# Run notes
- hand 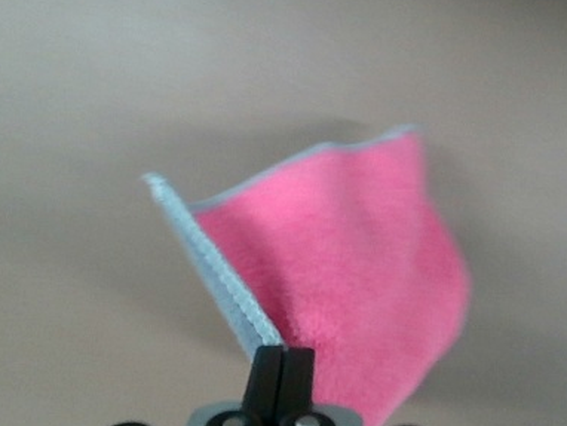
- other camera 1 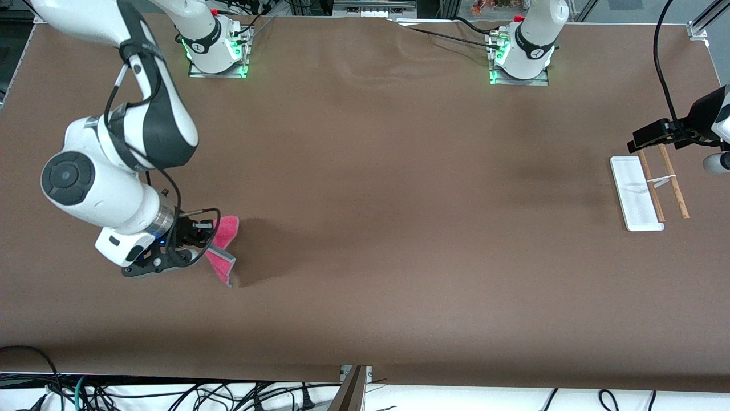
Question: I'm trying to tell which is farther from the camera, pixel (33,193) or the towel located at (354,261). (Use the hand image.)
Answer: pixel (33,193)

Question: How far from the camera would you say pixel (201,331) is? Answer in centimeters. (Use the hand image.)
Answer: 43.3

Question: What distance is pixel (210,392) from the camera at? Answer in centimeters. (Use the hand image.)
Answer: 43.9

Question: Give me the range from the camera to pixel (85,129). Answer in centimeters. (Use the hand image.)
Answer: 42.2

